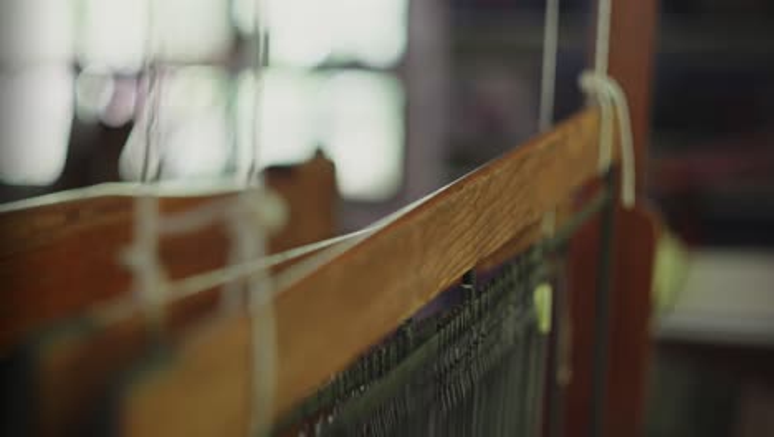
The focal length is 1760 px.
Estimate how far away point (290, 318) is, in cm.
75.1
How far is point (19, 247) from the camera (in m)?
0.859
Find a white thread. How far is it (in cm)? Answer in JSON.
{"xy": [622, 116], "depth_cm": 106.4}
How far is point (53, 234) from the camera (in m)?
0.867
